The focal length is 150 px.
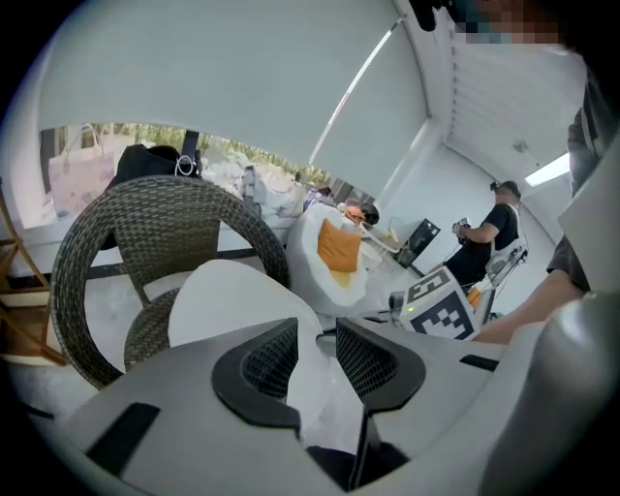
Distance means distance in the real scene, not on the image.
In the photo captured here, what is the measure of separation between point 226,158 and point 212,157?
10.8 centimetres

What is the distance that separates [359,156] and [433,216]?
2.116m

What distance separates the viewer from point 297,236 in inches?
36.03

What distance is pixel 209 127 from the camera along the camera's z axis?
1.731 ft

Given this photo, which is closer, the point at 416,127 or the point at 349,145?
the point at 349,145

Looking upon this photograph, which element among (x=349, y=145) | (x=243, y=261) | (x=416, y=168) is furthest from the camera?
(x=416, y=168)

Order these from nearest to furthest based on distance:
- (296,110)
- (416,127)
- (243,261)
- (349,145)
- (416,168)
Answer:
(296,110) → (243,261) → (349,145) → (416,127) → (416,168)

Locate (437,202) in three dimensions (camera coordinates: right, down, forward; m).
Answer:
(2.404, -0.857, 2.276)

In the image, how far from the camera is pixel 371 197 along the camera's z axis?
2.174 meters

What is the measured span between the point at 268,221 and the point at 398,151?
6.899 feet

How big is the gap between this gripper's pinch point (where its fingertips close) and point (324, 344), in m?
0.111

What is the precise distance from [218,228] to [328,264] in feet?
2.747

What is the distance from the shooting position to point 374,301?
145.0 cm

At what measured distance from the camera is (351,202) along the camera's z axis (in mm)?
2043

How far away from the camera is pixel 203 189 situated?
31.5 centimetres

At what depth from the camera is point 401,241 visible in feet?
8.973

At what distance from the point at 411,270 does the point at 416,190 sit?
1.652 m

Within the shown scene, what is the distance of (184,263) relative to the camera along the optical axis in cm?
34.1

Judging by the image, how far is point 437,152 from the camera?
2108 mm

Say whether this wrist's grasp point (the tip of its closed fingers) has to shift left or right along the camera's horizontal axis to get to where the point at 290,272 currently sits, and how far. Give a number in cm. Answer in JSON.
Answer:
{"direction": "left", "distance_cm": 7.4}

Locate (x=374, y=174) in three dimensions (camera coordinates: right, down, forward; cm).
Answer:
(82.5, -97.3, 177.3)

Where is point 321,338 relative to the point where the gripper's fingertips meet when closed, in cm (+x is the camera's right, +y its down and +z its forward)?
(0.4, 7.6, 7.8)

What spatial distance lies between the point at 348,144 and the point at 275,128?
2.373ft

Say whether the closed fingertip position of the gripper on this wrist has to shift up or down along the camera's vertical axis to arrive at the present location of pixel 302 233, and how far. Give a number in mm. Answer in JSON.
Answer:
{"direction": "up", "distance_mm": 136}

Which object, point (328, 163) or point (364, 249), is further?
point (364, 249)

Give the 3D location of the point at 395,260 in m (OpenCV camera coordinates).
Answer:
(1.707, 0.267, 2.792)

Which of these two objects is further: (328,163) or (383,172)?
(383,172)
